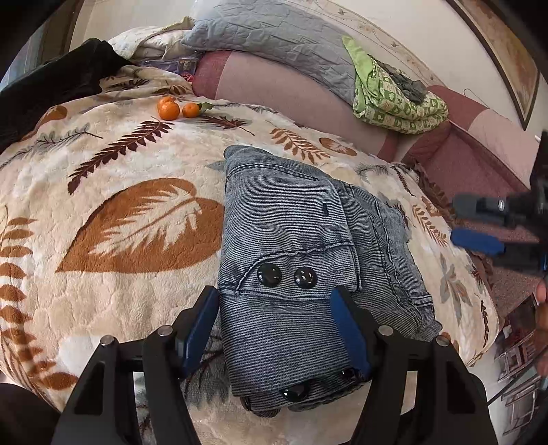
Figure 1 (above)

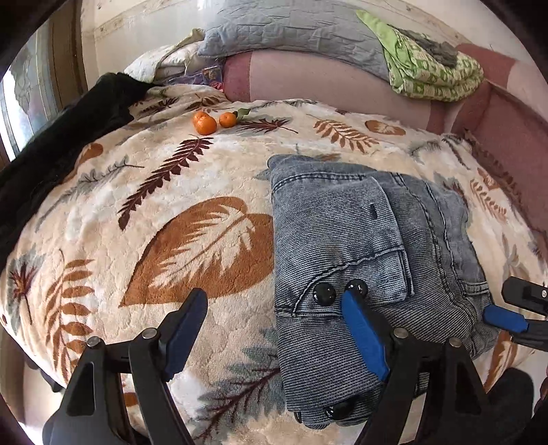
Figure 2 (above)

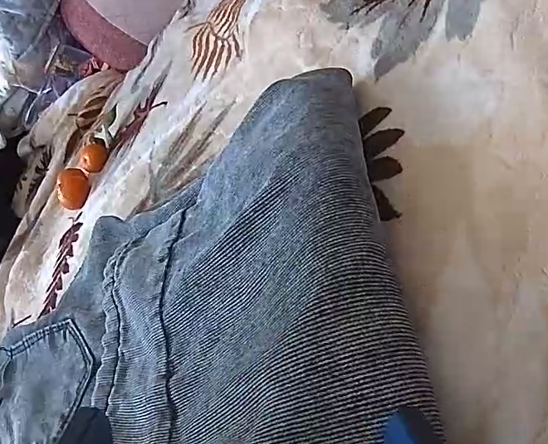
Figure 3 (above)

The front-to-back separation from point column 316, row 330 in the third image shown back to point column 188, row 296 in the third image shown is sixty-nine millimetres.
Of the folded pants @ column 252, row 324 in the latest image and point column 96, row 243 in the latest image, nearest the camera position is the folded pants @ column 252, row 324 in the latest image.
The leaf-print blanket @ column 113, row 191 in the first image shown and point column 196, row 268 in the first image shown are one hundred nineteen millimetres apart.
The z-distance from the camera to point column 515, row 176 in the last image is one hundred forty-six millimetres.
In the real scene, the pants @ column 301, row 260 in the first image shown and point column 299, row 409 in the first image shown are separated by one hundred one millimetres, point to point.
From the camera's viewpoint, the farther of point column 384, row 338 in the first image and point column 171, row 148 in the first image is point column 171, row 148 in the first image.
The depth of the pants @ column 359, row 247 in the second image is one hundred twenty-eight millimetres.
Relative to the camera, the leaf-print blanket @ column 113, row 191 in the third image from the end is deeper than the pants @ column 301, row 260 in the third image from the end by thirty millimetres.
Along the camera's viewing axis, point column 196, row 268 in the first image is one hundred forty-three millimetres out.
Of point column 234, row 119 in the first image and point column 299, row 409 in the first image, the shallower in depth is point column 299, row 409 in the first image.
